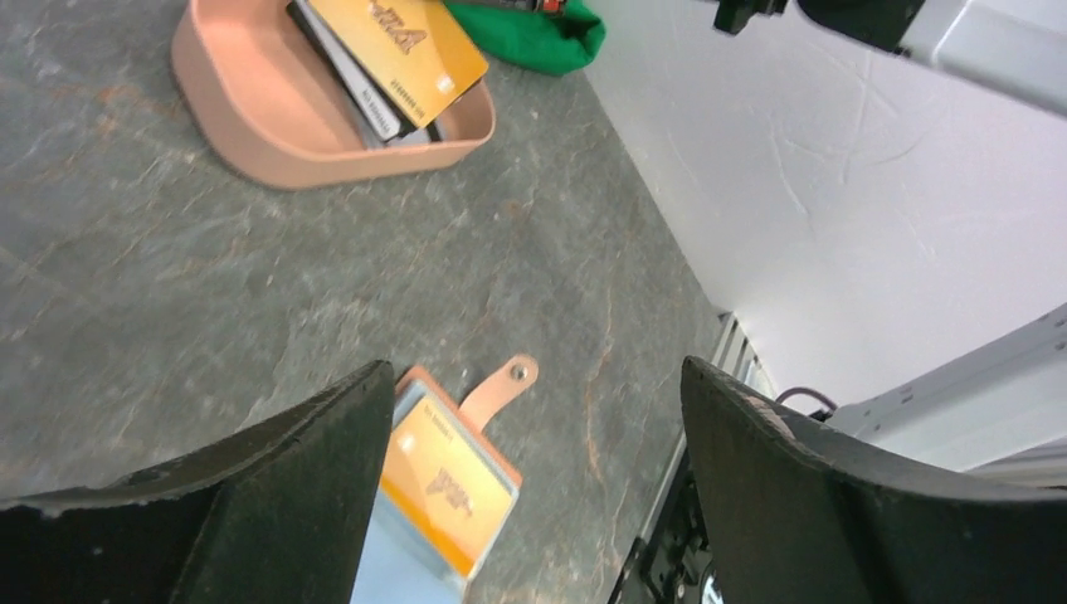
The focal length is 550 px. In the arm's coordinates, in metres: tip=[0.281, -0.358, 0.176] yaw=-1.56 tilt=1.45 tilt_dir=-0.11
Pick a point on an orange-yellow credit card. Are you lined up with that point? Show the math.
Orange-yellow credit card: pixel (442, 483)
Going straight down, the gripper lands at: (285, 470)
Error right in the picture: about 0.079 m
Error up in the picture: about 0.003 m
Picture right, in the arm's axes = (cos(yaw), sin(yaw)) = (cos(-1.56), sin(-1.56)) = (0.011, -1.000)
Picture up, in the arm's axes = (-sin(yaw), cos(yaw)) = (1.000, 0.011)
Move = error right * picture right + error up * picture up = 0.079 * (0.011, -1.000) + 0.003 * (1.000, 0.011) = (0.004, -0.079) m
New position = tip + move = (0.281, -0.358) + (0.004, -0.079) = (0.285, -0.437) m
Length of the move = sqrt(0.004^2 + (-0.079)^2) = 0.079 m
Lined up (within 0.02 m)? 0.079 >= 0.02, so no
